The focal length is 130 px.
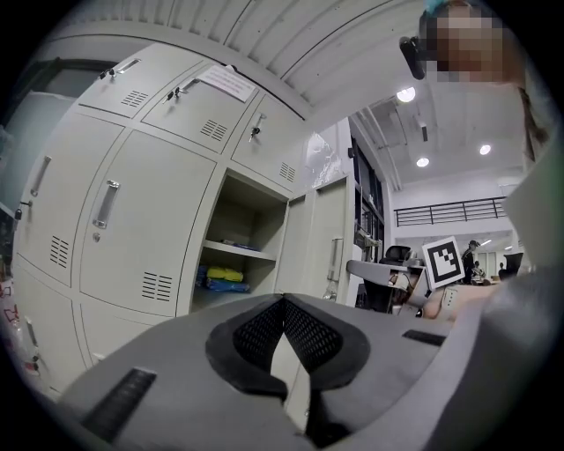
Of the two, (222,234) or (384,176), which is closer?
(222,234)

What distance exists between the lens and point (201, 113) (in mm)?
300

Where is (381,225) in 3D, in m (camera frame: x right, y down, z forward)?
(3.262, 0.011, 3.790)

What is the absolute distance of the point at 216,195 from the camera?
33.3cm

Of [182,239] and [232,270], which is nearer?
[182,239]

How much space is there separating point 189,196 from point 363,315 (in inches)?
14.93

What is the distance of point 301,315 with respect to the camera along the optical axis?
0.082 meters

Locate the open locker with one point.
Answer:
(233, 256)

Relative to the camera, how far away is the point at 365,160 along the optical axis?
3671mm

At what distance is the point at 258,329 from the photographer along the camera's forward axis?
73 mm

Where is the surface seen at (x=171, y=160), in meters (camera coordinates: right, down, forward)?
(-0.279, -0.164, 0.259)

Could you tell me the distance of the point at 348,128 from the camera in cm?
227.9

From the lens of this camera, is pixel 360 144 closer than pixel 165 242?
No

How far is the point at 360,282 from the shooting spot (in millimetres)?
952

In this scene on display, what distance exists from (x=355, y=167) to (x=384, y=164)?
2.333 meters

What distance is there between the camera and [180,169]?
27.4 centimetres

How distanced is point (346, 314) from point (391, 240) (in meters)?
5.271

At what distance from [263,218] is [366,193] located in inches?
127.88
